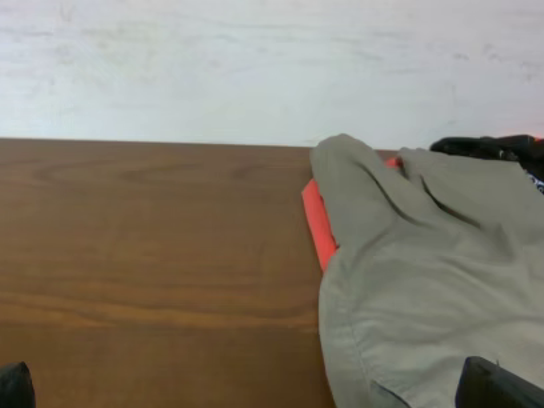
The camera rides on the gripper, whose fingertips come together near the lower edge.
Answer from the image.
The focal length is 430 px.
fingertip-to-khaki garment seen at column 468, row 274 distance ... 31.0 cm
